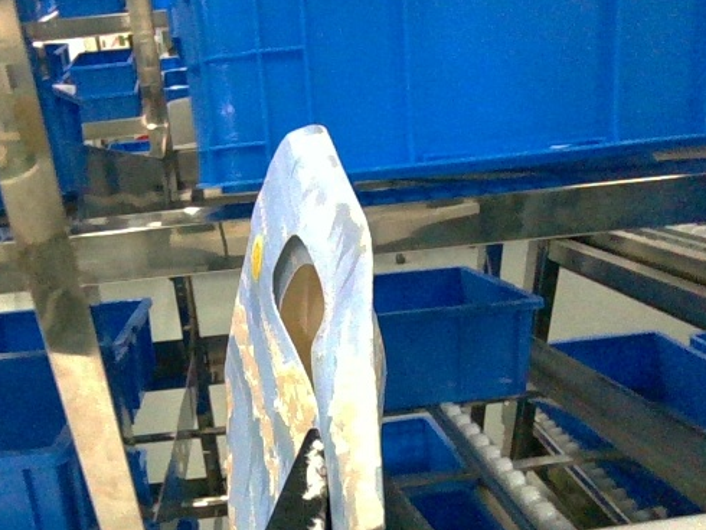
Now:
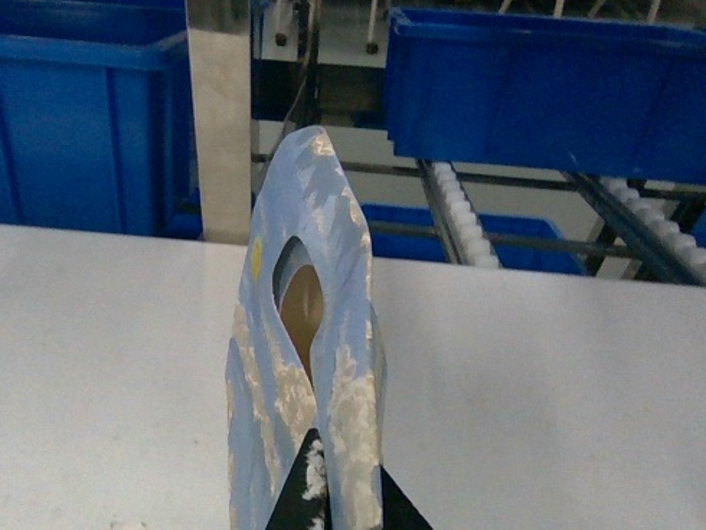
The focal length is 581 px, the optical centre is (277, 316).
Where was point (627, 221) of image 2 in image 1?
[465, 445]
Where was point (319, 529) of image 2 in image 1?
on the gripper
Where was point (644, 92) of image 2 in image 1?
[448, 342]
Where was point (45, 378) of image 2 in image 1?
out of view
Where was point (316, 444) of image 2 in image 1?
on the gripper
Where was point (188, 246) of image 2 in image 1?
out of view
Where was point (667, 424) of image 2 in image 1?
out of view
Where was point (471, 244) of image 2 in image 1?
hidden
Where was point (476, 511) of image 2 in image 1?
out of view
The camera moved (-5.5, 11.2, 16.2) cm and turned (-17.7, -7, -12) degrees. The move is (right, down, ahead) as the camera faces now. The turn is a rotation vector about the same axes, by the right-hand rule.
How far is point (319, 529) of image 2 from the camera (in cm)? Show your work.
Same point in image 1: it moves with the camera, so can't triangulate
Depth by eye ~ 7.2 cm
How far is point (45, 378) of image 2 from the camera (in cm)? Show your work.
Same point in image 1: out of view, so can't triangulate
Depth by eye ~ 34.8 cm
